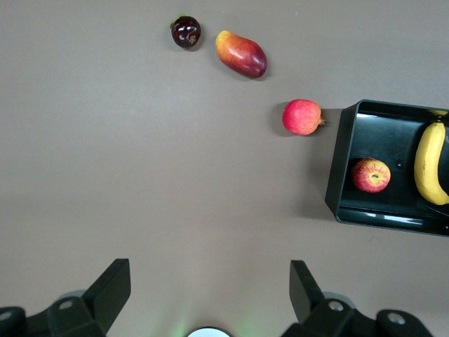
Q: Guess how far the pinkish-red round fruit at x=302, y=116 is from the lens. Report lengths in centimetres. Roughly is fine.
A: 54 cm.
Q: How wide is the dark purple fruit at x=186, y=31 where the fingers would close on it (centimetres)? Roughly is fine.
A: 6 cm.
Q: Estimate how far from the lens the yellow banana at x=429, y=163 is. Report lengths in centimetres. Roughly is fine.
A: 57 cm.
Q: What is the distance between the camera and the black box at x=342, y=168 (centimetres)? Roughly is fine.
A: 54 cm.
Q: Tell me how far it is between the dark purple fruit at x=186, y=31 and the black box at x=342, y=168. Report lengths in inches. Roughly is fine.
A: 17 in.
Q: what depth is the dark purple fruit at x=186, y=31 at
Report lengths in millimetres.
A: 549 mm.
